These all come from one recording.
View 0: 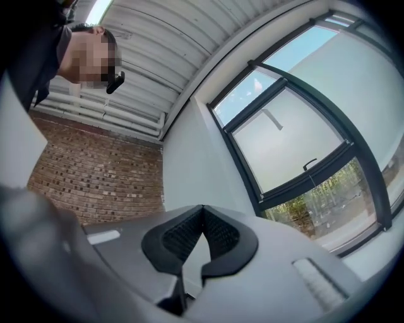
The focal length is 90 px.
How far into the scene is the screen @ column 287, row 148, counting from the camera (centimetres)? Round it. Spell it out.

sixty-one centimetres

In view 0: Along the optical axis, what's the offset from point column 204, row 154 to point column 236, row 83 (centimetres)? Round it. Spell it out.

twenty-nine centimetres

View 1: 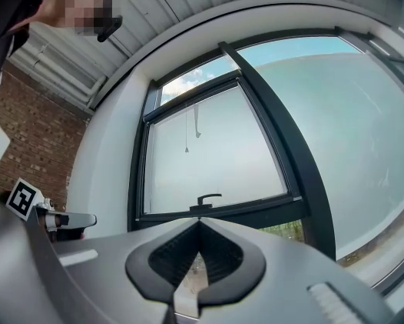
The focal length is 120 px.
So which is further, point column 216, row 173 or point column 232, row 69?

point column 232, row 69

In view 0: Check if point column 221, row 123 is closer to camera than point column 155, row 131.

yep

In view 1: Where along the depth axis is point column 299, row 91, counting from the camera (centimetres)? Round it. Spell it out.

fifty centimetres

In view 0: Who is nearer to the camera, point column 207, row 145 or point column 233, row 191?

point column 233, row 191

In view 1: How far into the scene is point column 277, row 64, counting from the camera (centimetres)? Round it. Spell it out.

sixty-two centimetres

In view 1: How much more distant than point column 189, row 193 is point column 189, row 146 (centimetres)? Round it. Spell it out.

ten centimetres

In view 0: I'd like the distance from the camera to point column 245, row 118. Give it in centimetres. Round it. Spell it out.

eighty-eight centimetres

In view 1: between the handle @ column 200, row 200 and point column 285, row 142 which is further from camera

the handle @ column 200, row 200

